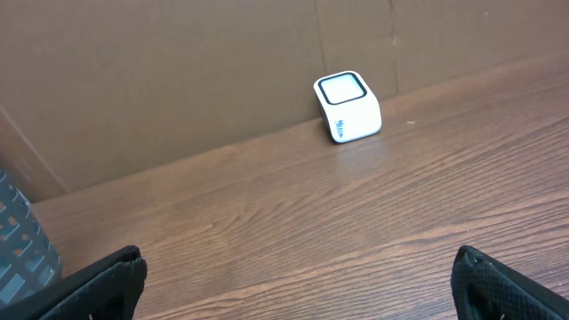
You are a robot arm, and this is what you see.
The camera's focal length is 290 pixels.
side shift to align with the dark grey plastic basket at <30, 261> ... left by 10.5in
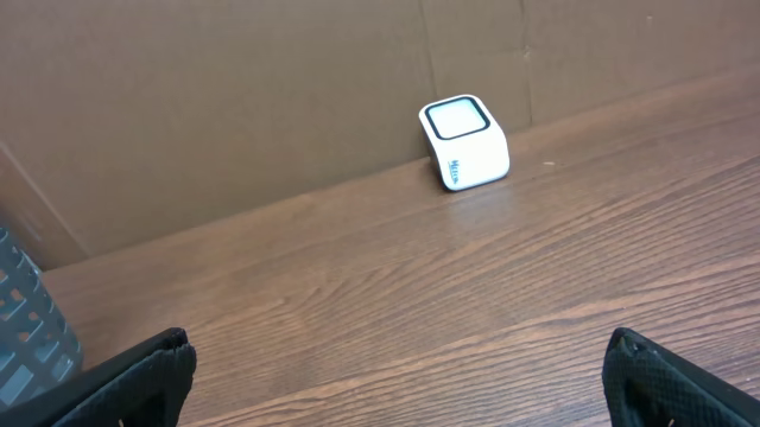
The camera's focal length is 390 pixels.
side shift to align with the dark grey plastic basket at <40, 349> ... left by 10.5in
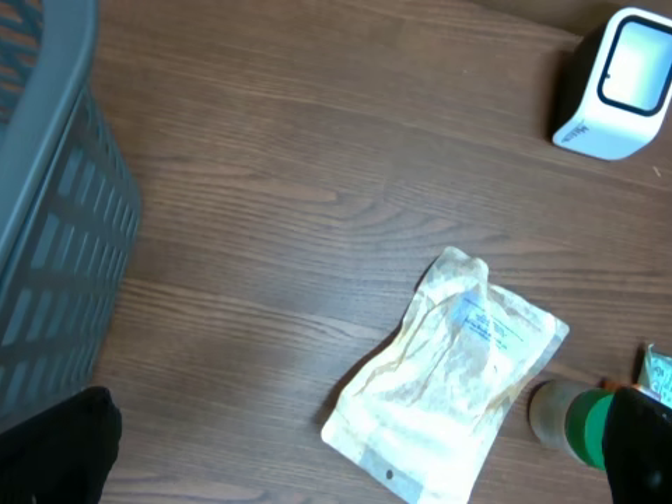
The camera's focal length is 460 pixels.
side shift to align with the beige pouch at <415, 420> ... right by 2.7in
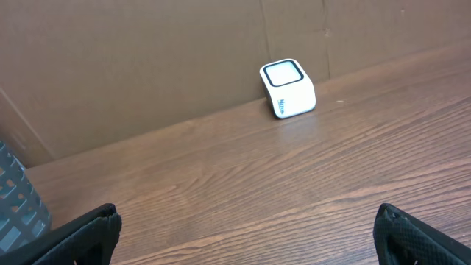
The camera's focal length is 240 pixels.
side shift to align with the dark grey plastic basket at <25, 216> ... left by 10.5in
